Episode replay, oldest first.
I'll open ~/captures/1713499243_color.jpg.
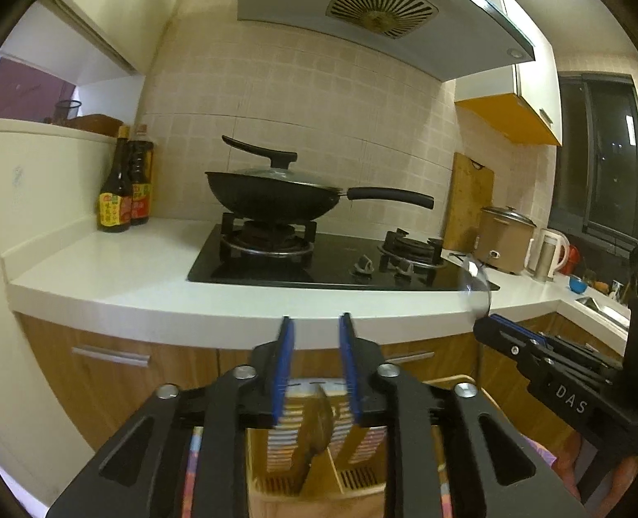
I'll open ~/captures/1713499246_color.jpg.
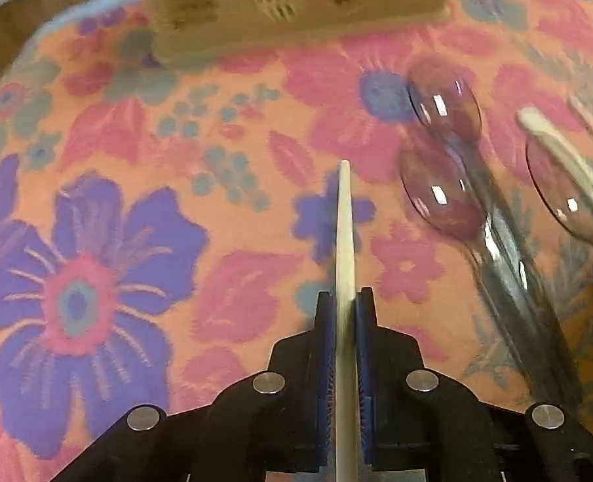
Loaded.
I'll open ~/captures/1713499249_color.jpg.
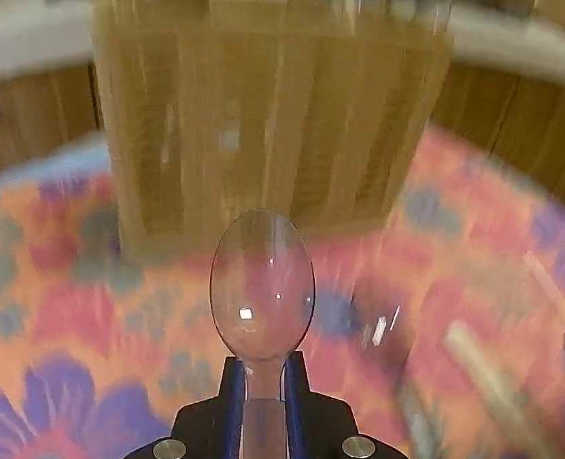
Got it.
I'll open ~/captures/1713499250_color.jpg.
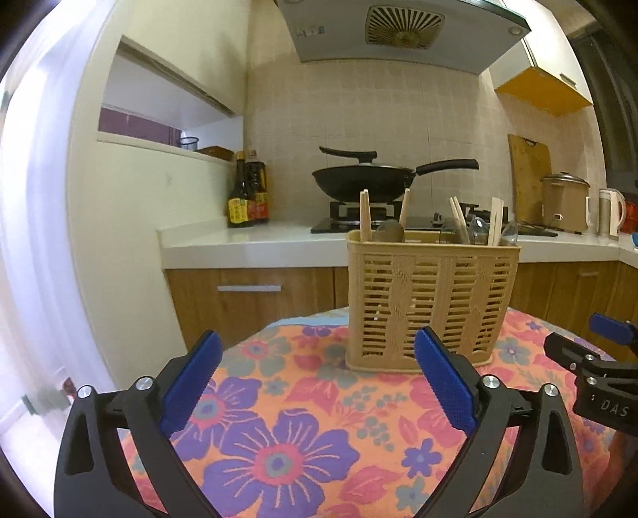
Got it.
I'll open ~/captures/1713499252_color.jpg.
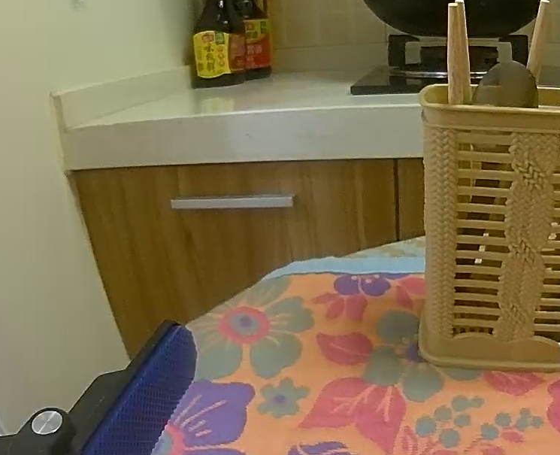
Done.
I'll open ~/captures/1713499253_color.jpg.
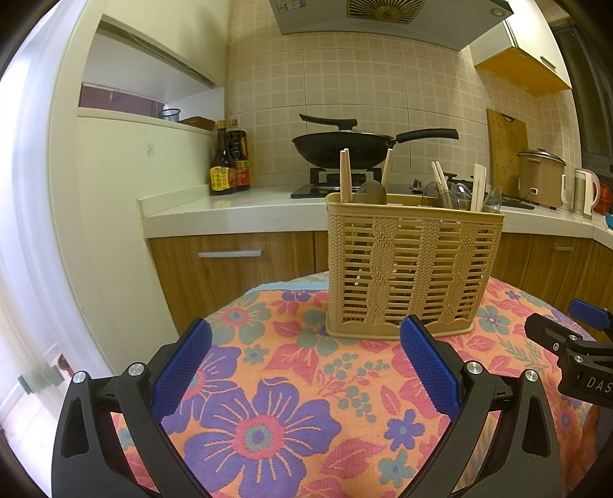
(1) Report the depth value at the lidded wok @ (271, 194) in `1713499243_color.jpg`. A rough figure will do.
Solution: 45 cm
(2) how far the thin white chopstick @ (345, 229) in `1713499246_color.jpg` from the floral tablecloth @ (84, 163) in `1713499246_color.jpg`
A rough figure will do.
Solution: 13 cm
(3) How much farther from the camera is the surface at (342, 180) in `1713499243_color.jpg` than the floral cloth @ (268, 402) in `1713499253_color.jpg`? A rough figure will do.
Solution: 72 cm
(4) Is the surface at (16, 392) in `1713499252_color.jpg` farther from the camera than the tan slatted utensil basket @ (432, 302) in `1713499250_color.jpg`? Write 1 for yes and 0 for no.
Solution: 1
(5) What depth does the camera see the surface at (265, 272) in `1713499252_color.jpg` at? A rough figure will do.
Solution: 53 cm
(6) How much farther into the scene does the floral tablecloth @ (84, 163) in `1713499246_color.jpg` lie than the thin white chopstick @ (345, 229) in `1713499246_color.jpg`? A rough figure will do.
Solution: 3 cm
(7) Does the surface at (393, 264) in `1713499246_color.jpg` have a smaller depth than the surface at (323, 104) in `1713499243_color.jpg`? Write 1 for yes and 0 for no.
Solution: 1
